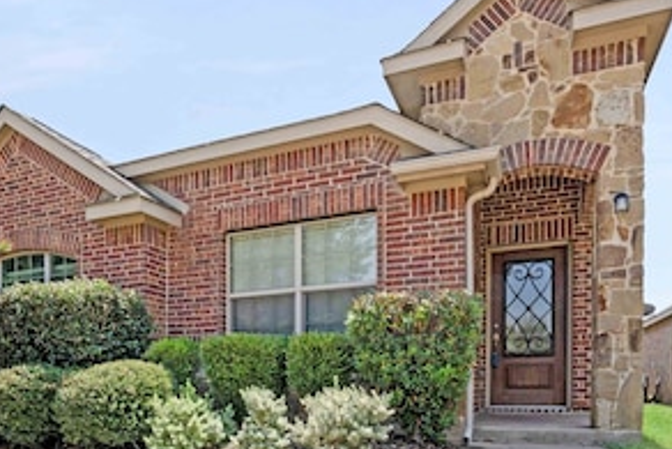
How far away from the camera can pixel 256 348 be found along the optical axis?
713 centimetres

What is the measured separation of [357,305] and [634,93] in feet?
14.0

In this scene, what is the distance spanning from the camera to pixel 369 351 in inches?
256

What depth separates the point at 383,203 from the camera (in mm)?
7807

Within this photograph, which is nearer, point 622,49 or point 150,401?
point 150,401

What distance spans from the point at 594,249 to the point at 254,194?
4.37 meters

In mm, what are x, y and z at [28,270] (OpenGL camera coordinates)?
(-4984, -744, -9634)

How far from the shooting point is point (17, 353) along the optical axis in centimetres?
761

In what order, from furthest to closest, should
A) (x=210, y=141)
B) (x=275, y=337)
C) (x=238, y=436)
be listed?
(x=210, y=141) → (x=275, y=337) → (x=238, y=436)

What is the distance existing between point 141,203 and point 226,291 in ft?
5.43

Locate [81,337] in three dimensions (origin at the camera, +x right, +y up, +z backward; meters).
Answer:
(-3.24, -1.43, -7.54)

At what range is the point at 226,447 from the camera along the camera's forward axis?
6.26 meters

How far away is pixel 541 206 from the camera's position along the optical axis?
9629 millimetres

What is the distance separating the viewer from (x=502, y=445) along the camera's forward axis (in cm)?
657

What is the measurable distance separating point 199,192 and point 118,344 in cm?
244

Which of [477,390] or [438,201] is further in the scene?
[477,390]

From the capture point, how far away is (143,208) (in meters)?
8.36

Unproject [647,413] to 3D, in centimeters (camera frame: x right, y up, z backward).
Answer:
(637, -396, -1327)

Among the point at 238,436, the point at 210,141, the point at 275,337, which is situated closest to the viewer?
the point at 238,436

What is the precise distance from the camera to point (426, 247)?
24.5 ft

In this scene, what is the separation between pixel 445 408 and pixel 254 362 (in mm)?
2211

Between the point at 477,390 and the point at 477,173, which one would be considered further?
the point at 477,390

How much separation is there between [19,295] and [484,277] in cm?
671
